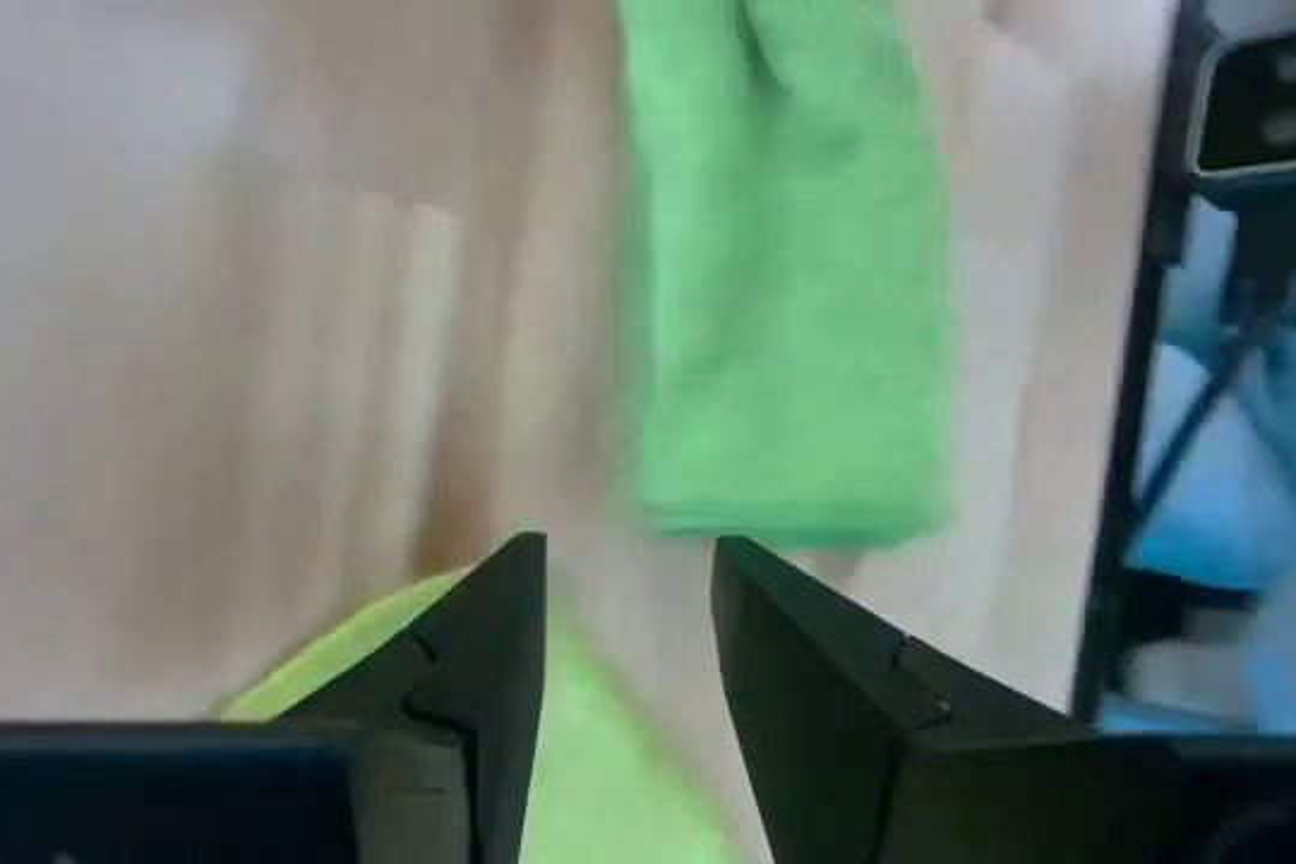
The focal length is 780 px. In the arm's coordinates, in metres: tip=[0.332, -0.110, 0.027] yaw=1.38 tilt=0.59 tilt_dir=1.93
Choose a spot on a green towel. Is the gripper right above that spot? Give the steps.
Green towel: at (793, 219)
Where the gripper would land: (532, 536)
Error right in the picture ≈ 0.058 m
Error up in the picture ≈ 0.062 m
Picture right, in the arm's axes = (cos(yaw), sin(yaw)) = (cos(1.38), sin(1.38)) = (0.190, 0.982)
Picture up, in the arm's axes = (-sin(yaw), cos(yaw)) = (-0.982, 0.190)
Move = error right * picture right + error up * picture up = 0.058 * (0.190, 0.982) + 0.062 * (-0.982, 0.190) = (-0.050, 0.069) m
New position = tip + move = (0.332, -0.110) + (-0.050, 0.069) = (0.282, -0.041) m
Distance to move = sqrt((-0.050)^2 + 0.069^2) = 0.085 m
Lined up (within 0.02 m)? 0.085 >= 0.02, so no
